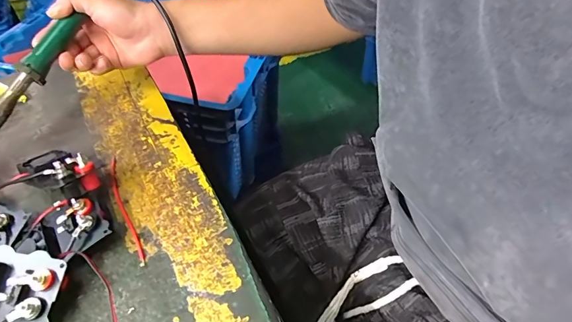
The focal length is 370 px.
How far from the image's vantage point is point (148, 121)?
42.3cm

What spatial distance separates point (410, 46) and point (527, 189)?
0.14 m

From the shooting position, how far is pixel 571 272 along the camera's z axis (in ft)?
0.84

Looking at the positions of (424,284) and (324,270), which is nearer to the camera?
(424,284)

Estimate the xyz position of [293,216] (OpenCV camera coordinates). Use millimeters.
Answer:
(7, 66, 459)

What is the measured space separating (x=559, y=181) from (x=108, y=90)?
0.46 metres

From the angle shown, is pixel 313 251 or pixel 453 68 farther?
pixel 313 251

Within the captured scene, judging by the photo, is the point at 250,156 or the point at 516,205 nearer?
the point at 516,205

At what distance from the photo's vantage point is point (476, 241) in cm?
30.9

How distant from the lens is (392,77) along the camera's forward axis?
34.5 cm

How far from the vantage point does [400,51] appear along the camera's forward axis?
327 mm

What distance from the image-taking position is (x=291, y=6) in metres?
0.43

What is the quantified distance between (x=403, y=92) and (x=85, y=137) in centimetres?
34.1

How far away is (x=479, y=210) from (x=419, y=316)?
11.8 centimetres

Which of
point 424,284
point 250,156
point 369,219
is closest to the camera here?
point 424,284

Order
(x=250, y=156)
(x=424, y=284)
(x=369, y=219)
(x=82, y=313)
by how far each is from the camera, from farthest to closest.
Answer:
(x=250, y=156) > (x=369, y=219) > (x=424, y=284) > (x=82, y=313)

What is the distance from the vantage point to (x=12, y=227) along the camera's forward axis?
1.001ft

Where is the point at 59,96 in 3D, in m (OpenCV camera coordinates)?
(-0.288, -0.083, 0.450)

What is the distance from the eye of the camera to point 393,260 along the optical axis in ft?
1.30

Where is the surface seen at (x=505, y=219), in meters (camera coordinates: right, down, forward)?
(0.163, 0.043, 0.295)

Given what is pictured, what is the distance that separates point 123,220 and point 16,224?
3.35 inches

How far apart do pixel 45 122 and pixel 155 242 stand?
0.751 feet

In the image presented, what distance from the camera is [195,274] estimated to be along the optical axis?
0.31 meters
